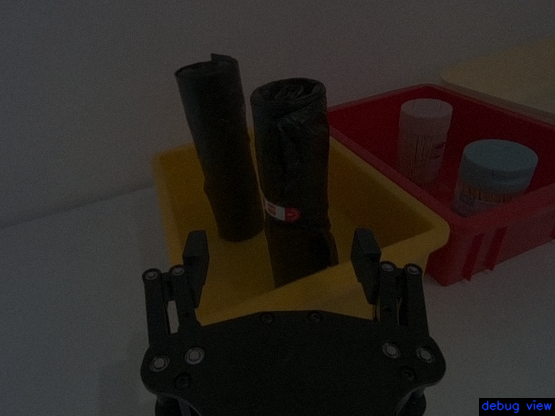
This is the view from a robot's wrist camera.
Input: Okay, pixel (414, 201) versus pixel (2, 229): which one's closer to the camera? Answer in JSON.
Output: {"value": "pixel (414, 201)"}
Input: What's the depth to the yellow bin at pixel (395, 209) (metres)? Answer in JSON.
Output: {"value_m": 0.256}
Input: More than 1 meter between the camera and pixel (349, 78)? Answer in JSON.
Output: {"value": false}
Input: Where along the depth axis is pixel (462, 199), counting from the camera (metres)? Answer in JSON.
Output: {"value_m": 0.274}
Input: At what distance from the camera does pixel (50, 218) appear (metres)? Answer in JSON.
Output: {"value_m": 0.412}
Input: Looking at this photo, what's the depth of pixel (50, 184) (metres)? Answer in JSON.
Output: {"value_m": 0.412}
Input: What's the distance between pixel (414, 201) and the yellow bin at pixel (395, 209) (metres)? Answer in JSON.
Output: {"value_m": 0.017}
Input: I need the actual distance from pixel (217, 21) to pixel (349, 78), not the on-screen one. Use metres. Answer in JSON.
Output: {"value_m": 0.195}
